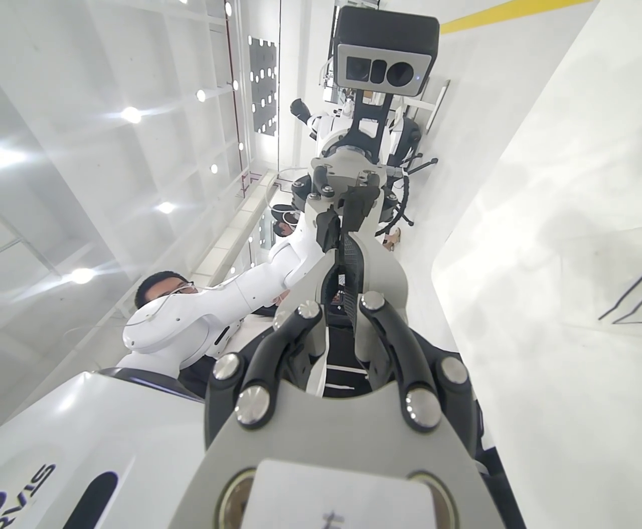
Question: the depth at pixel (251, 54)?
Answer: 551cm.

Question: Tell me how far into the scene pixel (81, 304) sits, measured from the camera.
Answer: 350cm.

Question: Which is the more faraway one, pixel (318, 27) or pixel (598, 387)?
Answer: Pixel (318, 27).

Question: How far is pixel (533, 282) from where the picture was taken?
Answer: 30cm.

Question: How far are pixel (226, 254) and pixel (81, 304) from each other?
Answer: 253cm.

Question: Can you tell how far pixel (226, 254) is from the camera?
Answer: 560cm.

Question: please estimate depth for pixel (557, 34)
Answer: 109cm.

